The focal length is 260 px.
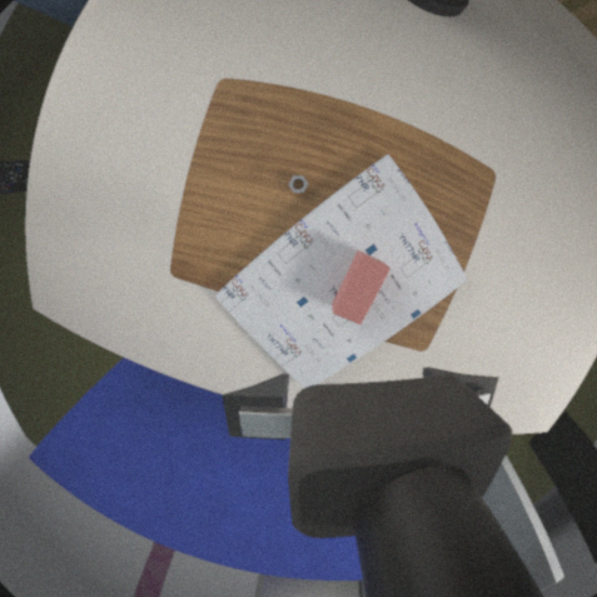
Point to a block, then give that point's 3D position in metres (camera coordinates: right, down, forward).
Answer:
(359, 287), at (0.054, -0.010, 0.225)

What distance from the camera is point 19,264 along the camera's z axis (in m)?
1.174

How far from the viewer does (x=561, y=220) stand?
20.6 cm

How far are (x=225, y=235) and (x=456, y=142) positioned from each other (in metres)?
0.262

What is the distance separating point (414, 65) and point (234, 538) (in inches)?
30.48

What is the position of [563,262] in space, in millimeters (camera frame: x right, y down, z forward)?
(366, -50, 224)

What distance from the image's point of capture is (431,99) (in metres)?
0.188

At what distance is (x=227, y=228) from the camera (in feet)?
0.833

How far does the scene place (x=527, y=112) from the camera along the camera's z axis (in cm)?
16.7

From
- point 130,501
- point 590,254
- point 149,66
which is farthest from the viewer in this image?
point 130,501

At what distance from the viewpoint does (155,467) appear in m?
0.443

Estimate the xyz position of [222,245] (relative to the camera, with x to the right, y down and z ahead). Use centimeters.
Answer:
(-8.0, -5.5, 26.1)

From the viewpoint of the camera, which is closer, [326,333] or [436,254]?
[436,254]

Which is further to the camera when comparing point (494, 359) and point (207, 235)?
point (494, 359)

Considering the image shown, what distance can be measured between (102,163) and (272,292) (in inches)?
11.00

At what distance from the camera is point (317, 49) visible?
180mm

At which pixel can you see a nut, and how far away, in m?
(297, 178), 0.224 m

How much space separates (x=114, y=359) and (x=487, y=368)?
1.769m

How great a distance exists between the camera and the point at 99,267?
282 millimetres

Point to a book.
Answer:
(321,263)
